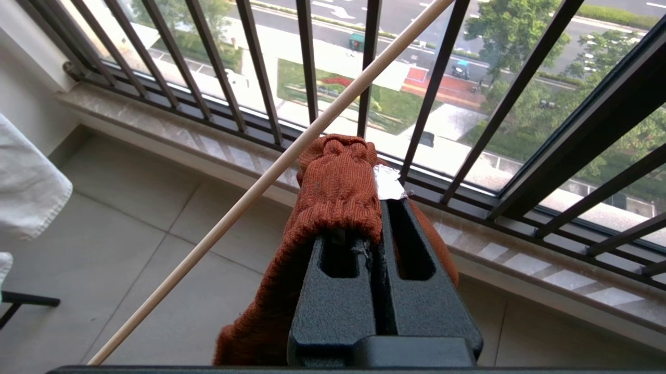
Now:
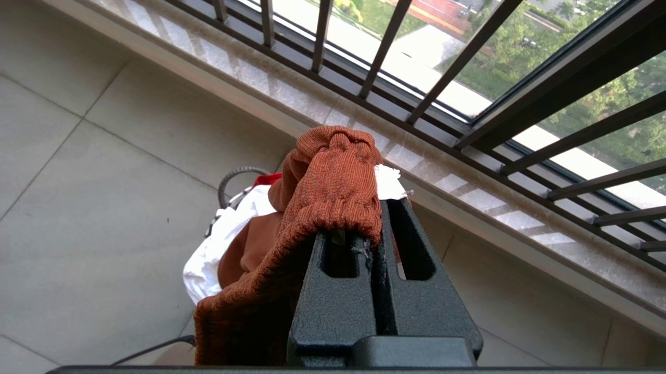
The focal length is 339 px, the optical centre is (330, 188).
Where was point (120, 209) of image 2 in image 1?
[199, 308]
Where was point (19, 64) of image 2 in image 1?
[122, 196]
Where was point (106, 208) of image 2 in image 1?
[187, 308]
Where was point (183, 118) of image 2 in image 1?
[248, 222]
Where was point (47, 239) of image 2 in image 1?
[138, 342]
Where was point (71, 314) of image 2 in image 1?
out of view
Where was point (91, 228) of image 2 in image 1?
[175, 328]
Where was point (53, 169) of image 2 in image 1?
[145, 278]
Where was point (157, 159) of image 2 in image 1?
[229, 260]
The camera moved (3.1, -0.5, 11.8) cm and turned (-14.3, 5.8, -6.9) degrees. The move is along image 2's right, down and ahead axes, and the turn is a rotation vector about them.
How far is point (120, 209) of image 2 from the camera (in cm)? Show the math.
Same point in image 1: (199, 308)
Lens distortion: small
Corrected for the turn = (199, 308) rotated by (14.3, -5.8, 6.9) degrees = (157, 204)
Shift in x = 157 - 120 = 37 px
Pixels from centre = 157 - 330 = -173 px
Depth = (focal length * move right - pixels from centre * move ahead) / shift = (339 * 3.1 - (-173) * 11.8) / 37 = (1050.9 - (-2041.4)) / 37 = 3092.3 / 37 = 83.6 cm
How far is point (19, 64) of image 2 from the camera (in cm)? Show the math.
Same point in image 1: (122, 196)
Lens distortion: small
Corrected for the turn = (122, 196) rotated by (14.3, -5.8, 6.9) degrees = (68, 77)
Shift in x = 68 - 19 = 49 px
Pixels from centre = 68 - 330 = -262 px
Depth = (focal length * move right - pixels from centre * move ahead) / shift = (339 * 3.1 - (-262) * 11.8) / 49 = (1050.9 - (-3091.6)) / 49 = 4142.5 / 49 = 84.5 cm
